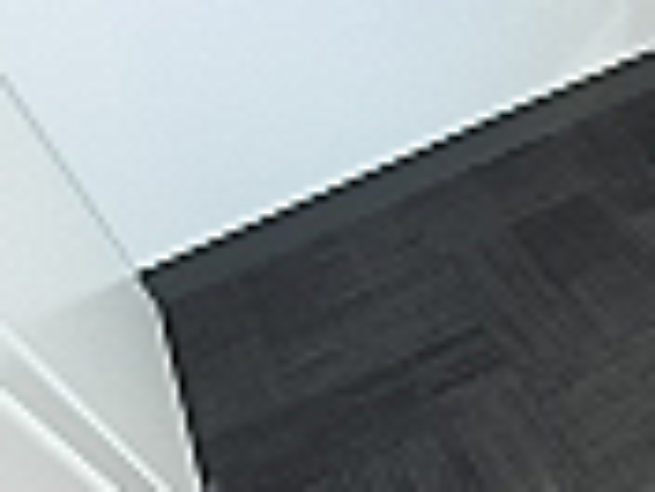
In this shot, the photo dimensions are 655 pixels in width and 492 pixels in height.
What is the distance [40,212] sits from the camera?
0.959 metres

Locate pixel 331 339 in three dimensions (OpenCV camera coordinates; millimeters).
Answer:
(9, 171, 1187)

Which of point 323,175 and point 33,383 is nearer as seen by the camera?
point 33,383

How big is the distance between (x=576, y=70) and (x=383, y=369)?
0.746 metres

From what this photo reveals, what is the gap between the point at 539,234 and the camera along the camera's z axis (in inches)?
47.60

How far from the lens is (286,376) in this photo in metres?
1.159

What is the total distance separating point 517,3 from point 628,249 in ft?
1.624

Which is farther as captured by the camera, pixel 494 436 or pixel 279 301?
pixel 279 301

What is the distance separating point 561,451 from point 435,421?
19.7 cm

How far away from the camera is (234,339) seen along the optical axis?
1.259 metres

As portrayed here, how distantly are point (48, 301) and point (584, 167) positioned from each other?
1012 mm

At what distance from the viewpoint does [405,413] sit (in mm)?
1039

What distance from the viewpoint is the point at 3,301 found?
736 mm

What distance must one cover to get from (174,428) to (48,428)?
1.308 feet

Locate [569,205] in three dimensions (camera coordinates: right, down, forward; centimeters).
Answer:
(47.1, -7.9, 123.7)

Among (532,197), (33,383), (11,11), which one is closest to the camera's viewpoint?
(33,383)

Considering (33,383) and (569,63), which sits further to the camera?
(569,63)

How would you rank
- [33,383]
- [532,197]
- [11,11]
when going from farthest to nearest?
[532,197]
[11,11]
[33,383]

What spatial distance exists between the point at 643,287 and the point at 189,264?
0.857 metres

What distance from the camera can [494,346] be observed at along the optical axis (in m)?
1.073

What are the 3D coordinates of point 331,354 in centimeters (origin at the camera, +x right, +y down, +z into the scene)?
(0.8, 19.5, 116.5)

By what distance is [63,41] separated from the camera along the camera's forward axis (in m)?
1.003

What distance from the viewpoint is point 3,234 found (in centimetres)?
80.7
